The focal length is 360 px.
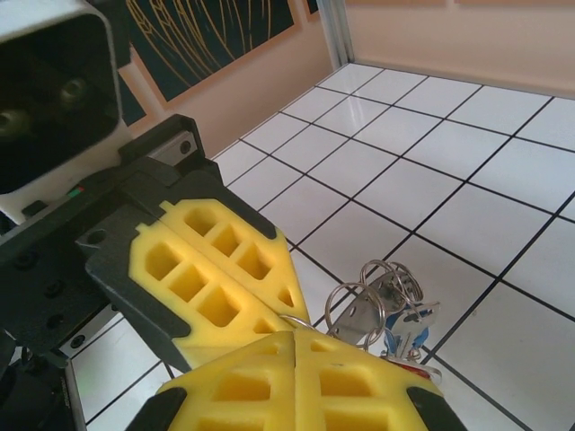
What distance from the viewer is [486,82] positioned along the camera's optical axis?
56.3cm

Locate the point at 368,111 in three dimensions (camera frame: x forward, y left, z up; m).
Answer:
(0.605, -0.139, 0.184)

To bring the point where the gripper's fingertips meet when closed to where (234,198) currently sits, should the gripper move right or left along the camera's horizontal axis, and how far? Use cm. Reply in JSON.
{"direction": "left", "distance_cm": 2.1}

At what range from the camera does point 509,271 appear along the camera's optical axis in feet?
1.106

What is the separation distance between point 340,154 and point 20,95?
0.495 metres

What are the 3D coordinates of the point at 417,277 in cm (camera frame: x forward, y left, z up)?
(36.4, -13.4, -6.0)

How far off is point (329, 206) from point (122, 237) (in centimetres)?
38.2

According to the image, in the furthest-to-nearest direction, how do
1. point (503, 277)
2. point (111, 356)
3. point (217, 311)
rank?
point (111, 356)
point (503, 277)
point (217, 311)

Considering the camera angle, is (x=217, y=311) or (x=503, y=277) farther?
(x=503, y=277)

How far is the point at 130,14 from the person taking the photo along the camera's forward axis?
552mm

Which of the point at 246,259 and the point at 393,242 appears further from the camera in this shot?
the point at 393,242

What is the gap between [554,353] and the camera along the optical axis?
280 millimetres

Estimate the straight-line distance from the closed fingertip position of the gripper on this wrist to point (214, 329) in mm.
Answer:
24

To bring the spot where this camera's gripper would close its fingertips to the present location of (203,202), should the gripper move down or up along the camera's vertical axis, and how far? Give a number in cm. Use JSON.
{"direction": "up", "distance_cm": 4.0}

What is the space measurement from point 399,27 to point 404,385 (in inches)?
29.15

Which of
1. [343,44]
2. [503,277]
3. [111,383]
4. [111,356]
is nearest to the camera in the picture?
[503,277]

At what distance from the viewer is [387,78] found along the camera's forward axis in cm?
66.3

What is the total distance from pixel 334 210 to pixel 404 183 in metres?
0.097

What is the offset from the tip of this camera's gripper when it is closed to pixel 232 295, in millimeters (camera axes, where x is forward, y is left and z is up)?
(15, 19, 11)

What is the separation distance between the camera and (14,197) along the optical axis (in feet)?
0.372

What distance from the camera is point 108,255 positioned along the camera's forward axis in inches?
4.22

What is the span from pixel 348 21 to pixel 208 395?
0.833 m

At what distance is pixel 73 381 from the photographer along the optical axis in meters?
0.412

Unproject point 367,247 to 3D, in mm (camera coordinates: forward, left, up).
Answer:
(411, -92, -33)

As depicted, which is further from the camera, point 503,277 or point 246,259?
point 503,277

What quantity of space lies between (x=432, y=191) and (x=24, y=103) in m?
0.429

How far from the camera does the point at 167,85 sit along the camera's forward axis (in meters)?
0.626
